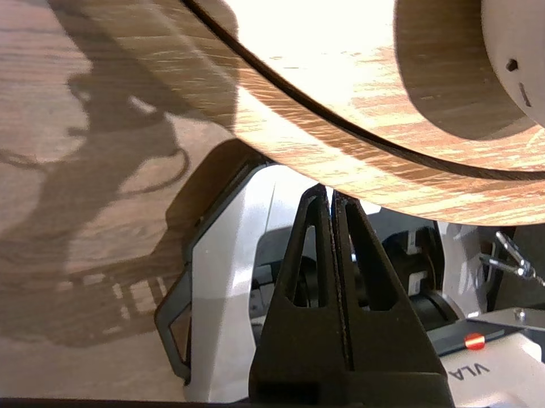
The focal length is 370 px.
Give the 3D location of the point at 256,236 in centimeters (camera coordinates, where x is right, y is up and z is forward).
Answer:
(-2.2, -4.4, 51.5)

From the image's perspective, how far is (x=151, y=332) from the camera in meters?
0.859

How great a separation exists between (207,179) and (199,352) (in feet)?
1.072

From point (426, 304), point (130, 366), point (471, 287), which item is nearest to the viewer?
point (426, 304)

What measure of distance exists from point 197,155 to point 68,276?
35.9 centimetres

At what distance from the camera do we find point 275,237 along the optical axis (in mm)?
522

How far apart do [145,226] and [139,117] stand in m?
0.217

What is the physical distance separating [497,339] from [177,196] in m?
0.595

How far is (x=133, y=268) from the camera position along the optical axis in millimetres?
790

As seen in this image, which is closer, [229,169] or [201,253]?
[201,253]

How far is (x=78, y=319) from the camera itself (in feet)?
2.661

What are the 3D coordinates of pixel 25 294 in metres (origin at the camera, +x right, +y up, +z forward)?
(-0.490, -0.181, 0.765)

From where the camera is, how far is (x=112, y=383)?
896mm

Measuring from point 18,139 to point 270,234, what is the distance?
0.472 meters

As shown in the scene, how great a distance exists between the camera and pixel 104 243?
0.756 m

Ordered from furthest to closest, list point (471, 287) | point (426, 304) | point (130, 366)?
point (130, 366), point (471, 287), point (426, 304)

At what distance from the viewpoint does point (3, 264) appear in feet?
2.407

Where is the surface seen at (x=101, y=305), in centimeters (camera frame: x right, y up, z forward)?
(-36.2, -21.7, 80.9)

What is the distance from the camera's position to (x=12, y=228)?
0.710m

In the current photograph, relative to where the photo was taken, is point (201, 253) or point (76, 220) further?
point (76, 220)

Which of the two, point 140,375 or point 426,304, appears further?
point 140,375

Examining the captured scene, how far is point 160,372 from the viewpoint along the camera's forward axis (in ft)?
2.996

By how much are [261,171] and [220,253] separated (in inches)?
5.12
